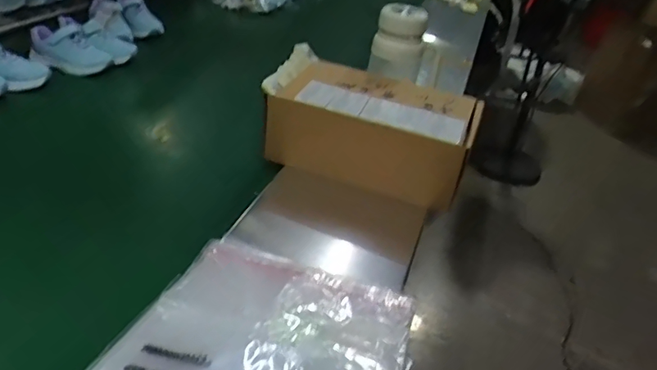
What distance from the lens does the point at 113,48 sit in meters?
1.138

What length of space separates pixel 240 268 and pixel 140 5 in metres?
0.986

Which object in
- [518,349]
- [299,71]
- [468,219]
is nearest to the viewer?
[299,71]

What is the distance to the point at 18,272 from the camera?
29.90 inches

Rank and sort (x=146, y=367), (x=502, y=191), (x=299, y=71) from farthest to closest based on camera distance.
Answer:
(x=502, y=191) → (x=299, y=71) → (x=146, y=367)

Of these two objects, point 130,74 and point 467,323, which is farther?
point 467,323

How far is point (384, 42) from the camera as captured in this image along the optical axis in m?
0.975

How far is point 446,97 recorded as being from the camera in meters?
0.867

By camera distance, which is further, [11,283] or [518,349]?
[518,349]

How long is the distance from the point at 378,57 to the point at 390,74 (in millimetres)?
42

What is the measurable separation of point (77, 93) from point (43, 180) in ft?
0.979

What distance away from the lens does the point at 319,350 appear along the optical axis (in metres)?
0.499

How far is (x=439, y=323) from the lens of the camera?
151.8 cm

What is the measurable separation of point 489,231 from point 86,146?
1.349m

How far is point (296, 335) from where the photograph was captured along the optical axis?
514 millimetres

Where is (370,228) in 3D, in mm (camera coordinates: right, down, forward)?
(70, 73, 867)

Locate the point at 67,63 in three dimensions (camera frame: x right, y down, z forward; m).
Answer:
(-0.511, -0.238, 1.025)

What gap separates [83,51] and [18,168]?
40.6 centimetres

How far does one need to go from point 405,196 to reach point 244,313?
1.212ft

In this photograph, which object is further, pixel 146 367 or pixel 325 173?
pixel 325 173

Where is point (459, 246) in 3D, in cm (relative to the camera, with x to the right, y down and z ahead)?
(42.8, 20.1, 170.4)

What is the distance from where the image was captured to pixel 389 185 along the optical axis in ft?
2.685

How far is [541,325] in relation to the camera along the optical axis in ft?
5.105
